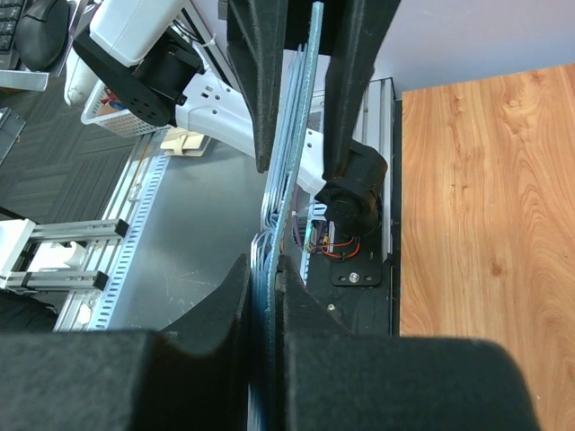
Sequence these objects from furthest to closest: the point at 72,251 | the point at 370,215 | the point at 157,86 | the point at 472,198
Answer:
the point at 72,251 > the point at 472,198 > the point at 370,215 > the point at 157,86

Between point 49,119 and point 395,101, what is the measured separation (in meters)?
3.259

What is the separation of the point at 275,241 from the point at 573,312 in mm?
450

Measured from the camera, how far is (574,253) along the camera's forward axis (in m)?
0.453

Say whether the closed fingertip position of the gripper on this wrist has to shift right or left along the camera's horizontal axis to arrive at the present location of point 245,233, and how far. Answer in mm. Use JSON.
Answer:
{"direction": "left", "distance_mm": 63}

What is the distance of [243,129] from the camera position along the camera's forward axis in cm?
44.4

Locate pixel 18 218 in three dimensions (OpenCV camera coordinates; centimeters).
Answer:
(-135.6, 1.6, 192.1)

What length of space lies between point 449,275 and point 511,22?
409 millimetres

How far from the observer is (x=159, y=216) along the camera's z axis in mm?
749

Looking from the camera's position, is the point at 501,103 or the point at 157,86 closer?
the point at 157,86

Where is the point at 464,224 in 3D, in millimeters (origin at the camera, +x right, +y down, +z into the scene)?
(239, 11, 521)

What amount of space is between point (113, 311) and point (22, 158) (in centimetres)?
288.7

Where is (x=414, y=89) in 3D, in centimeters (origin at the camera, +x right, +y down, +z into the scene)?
(22.4, -22.3, 68.1)

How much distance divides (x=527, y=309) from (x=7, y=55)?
70.0 centimetres

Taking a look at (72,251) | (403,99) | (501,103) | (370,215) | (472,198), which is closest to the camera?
(370,215)

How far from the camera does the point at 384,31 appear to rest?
0.458 feet

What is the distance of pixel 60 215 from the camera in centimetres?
231.6

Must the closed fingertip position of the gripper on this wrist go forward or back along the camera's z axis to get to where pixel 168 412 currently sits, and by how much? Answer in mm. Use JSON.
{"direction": "back", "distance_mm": 110}

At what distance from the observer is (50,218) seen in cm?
234.4

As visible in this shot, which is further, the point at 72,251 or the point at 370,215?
the point at 72,251

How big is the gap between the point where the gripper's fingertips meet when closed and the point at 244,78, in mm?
90

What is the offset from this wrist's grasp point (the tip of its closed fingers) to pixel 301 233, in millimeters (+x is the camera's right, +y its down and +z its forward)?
(29, 9, 457)

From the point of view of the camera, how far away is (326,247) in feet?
1.869

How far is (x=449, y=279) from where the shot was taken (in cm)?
48.9

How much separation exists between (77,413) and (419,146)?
63.9 centimetres

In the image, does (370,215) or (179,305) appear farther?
(179,305)

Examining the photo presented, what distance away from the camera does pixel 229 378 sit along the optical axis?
0.056 metres
